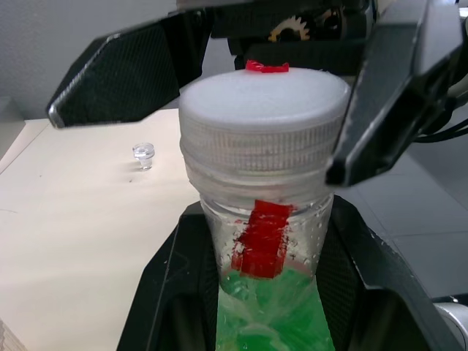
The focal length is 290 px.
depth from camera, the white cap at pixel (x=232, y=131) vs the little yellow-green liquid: closer
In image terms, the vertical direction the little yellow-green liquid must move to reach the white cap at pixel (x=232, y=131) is up.
